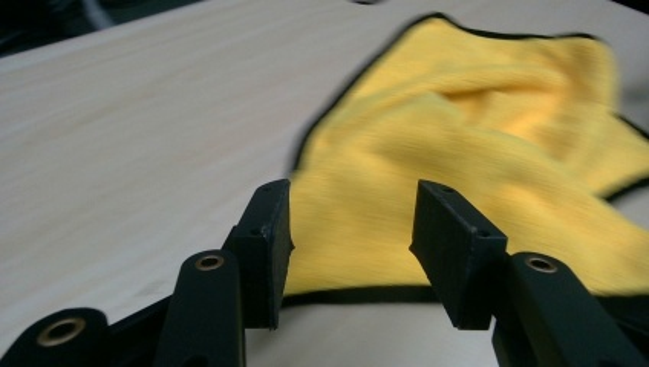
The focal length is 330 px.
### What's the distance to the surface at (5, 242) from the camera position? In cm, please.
It's about 18.0 cm away.

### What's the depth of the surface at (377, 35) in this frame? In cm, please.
Roughly 33.1 cm from the viewpoint.

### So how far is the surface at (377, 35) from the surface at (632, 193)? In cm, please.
About 24.5 cm apart.

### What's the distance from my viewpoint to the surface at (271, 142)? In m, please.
0.235 m, roughly.

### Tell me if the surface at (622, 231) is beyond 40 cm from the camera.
no

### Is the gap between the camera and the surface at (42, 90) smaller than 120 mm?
no

